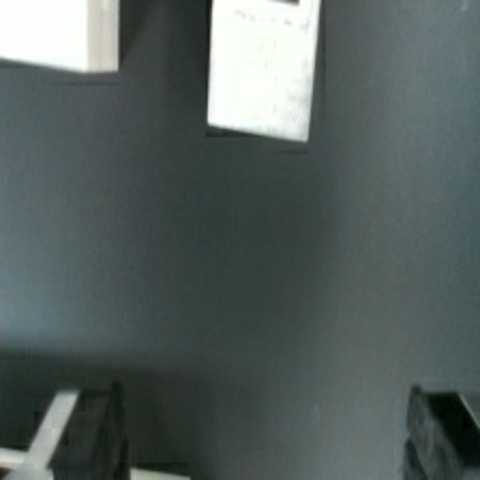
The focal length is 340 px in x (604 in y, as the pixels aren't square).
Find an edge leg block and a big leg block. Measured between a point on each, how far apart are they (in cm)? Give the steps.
Edge leg block: pixel (54, 33), depth ≈ 9.3 cm
Big leg block: pixel (264, 69), depth ≈ 9.7 cm
Gap in the image plane ≈ 5.8 cm
Depth gap = 9.7 − 9.3 = 0.4 cm
Distance = √(gap in the image plane² + depth gap²) = √(5.8² + 0.4²) = 5.8 cm
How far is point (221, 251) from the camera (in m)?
0.14
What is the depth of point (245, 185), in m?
0.13
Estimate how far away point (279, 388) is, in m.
0.15
